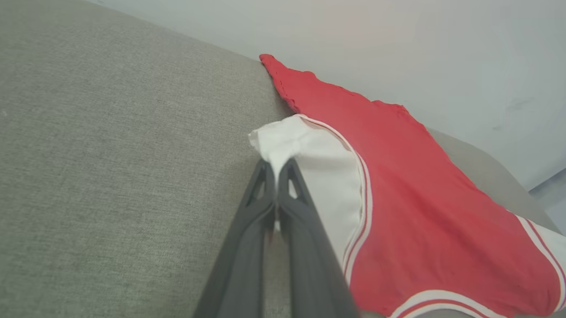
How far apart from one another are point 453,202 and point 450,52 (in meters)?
0.469

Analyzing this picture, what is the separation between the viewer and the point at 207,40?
1.865ft

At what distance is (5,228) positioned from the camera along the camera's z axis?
0.494 feet

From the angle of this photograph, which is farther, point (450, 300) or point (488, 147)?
point (488, 147)

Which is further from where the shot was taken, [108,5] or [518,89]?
[518,89]

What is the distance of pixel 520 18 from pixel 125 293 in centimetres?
87.7

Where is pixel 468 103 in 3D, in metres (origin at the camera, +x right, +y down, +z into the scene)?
(0.536, -0.160, 0.743)

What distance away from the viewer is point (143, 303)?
159mm

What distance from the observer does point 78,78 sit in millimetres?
240

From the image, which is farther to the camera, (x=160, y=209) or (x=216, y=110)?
(x=216, y=110)

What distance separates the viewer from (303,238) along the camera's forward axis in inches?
2.72

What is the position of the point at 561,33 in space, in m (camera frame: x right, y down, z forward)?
(0.706, -0.317, 0.604)

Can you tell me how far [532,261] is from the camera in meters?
0.293

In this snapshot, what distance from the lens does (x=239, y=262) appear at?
6.1 centimetres

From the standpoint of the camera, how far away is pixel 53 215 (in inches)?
6.46

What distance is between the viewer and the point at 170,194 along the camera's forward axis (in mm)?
202

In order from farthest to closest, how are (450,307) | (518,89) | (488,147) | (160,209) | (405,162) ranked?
(488,147) > (518,89) > (405,162) > (450,307) > (160,209)

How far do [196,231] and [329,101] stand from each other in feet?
1.010

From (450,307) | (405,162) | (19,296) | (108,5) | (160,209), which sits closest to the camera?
(19,296)

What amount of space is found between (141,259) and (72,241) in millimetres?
41

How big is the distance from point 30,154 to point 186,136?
0.109 metres

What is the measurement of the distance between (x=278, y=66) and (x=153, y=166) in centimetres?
30.4

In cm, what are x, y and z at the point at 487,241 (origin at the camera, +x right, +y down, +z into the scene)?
(23.2, 9.4, 29.6)
